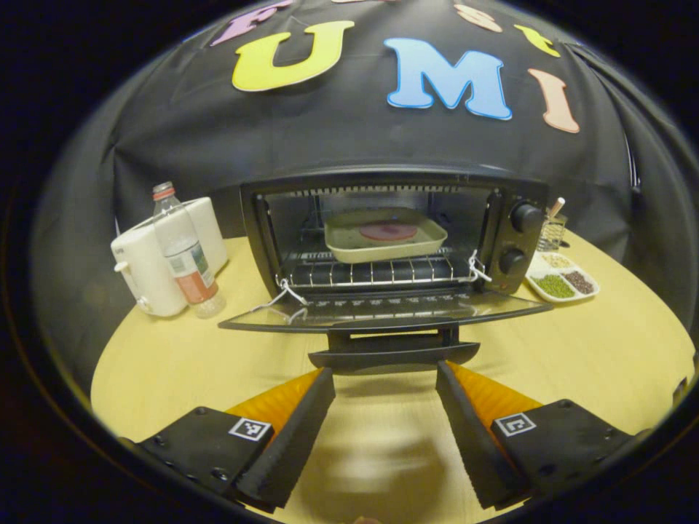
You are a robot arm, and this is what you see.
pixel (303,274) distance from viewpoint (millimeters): 284
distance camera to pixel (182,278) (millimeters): 290
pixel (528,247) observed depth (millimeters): 229
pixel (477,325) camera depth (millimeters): 238
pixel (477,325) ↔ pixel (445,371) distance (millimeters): 161
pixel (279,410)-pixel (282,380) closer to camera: pixel (279,410)
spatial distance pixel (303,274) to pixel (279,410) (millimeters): 211
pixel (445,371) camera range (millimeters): 111
